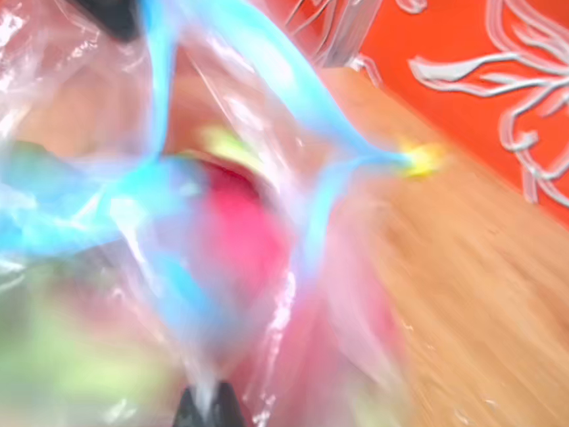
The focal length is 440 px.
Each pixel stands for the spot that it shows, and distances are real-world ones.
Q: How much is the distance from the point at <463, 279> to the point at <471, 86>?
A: 32.2 centimeters
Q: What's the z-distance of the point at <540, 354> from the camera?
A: 41.6 centimeters
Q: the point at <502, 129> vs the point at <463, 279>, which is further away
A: the point at <502, 129>
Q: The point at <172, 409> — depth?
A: 24.3 centimeters
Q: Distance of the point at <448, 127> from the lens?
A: 69.4 centimeters
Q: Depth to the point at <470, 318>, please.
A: 41.5 centimeters
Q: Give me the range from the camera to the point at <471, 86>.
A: 65.8 centimeters
